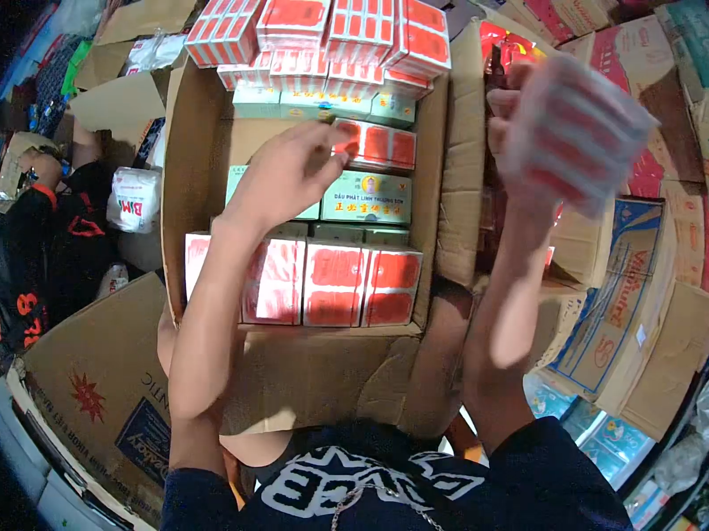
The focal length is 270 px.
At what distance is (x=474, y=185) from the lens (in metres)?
0.287

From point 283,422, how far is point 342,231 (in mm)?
294

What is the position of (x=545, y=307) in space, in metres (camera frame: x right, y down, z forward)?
(0.277, 0.063, 0.326)

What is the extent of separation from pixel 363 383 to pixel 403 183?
30.8cm

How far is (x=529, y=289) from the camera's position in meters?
0.248

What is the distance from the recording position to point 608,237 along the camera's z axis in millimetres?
354

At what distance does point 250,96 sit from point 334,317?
0.344 metres

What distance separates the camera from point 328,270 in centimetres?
34.6

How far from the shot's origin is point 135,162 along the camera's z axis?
67.7 cm

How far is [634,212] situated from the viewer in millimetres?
403

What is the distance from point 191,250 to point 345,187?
23.0cm

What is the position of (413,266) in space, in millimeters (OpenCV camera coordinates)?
(82, 1, 377)

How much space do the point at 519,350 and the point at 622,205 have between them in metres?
0.598

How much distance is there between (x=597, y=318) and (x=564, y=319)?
0.189m

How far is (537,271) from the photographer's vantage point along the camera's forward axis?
24.5 centimetres

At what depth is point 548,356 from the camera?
38.0cm

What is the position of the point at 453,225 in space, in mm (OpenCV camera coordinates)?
(121, -50, 320)

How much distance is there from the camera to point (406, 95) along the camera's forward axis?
1.213ft
